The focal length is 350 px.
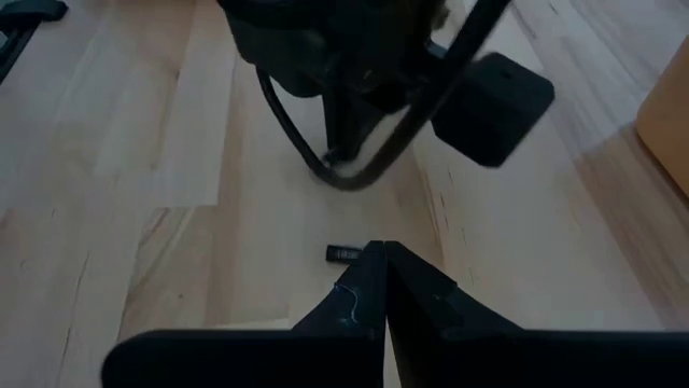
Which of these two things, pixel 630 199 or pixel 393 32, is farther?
pixel 630 199

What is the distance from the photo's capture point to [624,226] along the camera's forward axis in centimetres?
22.2

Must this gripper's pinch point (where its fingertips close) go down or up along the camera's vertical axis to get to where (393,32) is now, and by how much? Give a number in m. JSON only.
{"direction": "up", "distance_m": 0.085}

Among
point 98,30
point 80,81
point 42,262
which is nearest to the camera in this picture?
point 42,262

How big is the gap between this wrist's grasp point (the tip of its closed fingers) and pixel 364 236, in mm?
110

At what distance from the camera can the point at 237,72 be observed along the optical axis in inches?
11.95

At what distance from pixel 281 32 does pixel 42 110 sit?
27.1cm

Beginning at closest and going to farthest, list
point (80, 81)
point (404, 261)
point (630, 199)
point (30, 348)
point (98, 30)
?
point (404, 261) → point (30, 348) → point (630, 199) → point (80, 81) → point (98, 30)

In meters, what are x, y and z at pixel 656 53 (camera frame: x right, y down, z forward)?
(0.282, -0.130, 0.317)

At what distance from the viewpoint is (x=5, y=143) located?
0.260 meters

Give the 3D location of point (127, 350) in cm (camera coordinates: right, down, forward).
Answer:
(-2.2, 1.6, 3.5)

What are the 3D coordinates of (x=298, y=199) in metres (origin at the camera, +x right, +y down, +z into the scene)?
(-0.032, 0.002, 0.233)

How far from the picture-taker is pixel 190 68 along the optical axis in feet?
1.005

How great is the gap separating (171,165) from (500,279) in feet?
0.754

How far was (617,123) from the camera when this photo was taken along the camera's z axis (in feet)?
0.888

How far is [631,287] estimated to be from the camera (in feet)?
0.659

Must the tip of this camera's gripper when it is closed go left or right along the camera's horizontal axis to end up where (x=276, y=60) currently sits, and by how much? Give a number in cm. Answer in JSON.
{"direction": "left", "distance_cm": 3.9}

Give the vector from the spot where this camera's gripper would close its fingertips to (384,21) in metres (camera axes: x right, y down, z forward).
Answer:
(0.004, -0.086, 0.025)

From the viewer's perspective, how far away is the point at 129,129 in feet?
0.878

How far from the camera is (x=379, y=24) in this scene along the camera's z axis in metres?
0.133

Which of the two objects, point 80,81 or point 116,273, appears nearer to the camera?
point 116,273

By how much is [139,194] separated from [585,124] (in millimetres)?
332

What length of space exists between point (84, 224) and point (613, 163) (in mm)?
363

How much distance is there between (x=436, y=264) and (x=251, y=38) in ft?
0.507

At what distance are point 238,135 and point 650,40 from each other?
38.6 centimetres

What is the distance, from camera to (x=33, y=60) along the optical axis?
0.313 metres
